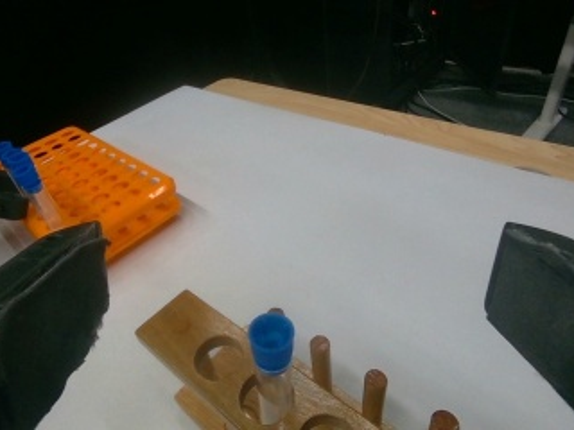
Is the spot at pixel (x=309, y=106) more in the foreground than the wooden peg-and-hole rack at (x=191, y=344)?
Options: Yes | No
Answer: No
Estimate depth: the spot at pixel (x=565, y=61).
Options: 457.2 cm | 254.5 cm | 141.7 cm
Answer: 141.7 cm
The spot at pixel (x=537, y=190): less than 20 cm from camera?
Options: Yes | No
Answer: No
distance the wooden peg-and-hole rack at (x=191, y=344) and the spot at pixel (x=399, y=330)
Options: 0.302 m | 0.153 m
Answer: 0.153 m
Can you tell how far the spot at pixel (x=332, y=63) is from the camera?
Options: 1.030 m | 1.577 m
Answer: 1.577 m
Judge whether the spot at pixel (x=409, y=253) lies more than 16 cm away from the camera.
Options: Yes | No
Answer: Yes
